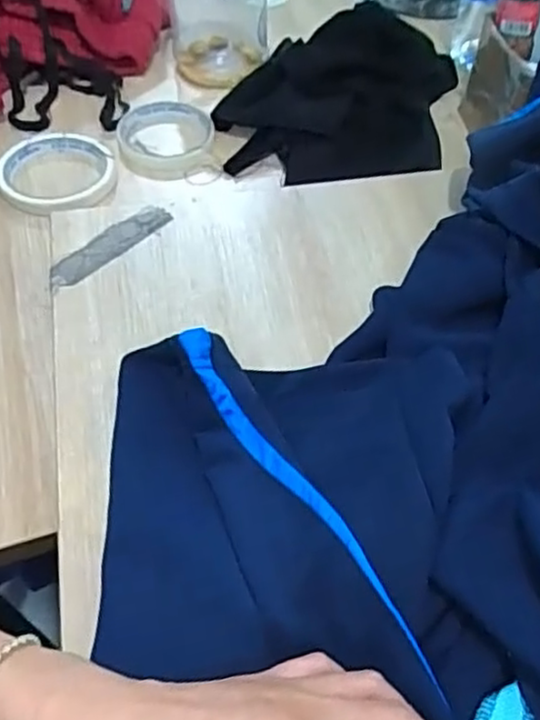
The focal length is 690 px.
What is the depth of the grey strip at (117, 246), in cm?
50.4
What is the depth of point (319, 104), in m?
0.632
